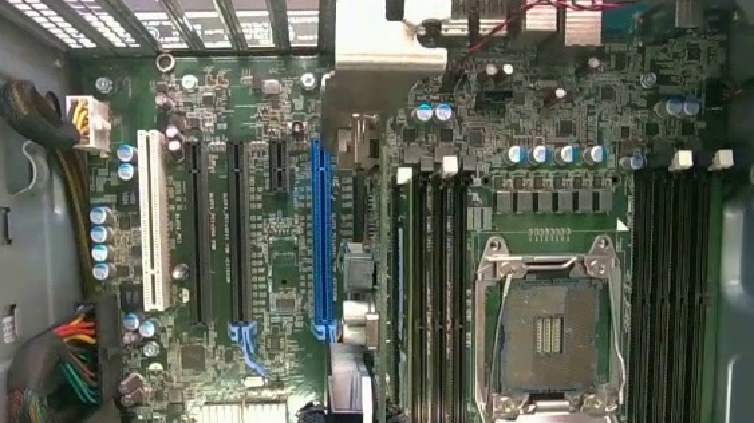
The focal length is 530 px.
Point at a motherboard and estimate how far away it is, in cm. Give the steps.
Position in the image: (526, 202)
Edge pixels: (123, 317), (715, 281)
Apparent size = sqrt((715 - 123)**2 + (317 - 281)**2) = 593 px
True size ~ 30.3 cm
Depth = focal length * true size / apparent size = 530 * 30.3 / 593 = 27.1 cm
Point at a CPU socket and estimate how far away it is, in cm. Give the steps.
Position in the image: (549, 367)
Edge pixels: (474, 335), (619, 335)
Apparent size = 619 - 474 = 145 px
True size ~ 7.4 cm
Depth = focal length * true size / apparent size = 530 * 7.4 / 145 = 27.0 cm
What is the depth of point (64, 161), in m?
0.241
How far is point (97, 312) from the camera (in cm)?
24.3
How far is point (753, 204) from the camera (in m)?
0.255
